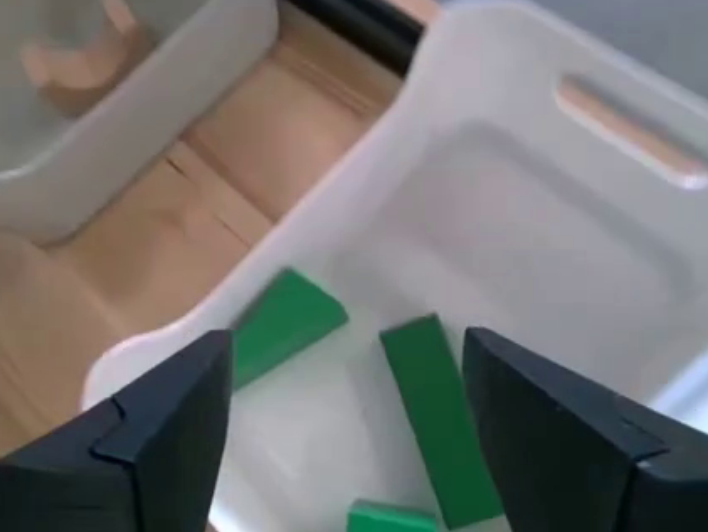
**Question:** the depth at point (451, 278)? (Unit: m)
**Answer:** Close to 0.239 meters.

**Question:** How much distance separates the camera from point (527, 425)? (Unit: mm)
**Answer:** About 83 millimeters.

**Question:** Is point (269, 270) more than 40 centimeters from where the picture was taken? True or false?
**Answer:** False

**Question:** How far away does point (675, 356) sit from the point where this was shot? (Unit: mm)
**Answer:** The depth is 222 millimeters.

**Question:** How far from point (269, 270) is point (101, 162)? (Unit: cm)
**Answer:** Roughly 10.1 centimeters in a straight line.

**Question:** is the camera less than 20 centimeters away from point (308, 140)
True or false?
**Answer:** False

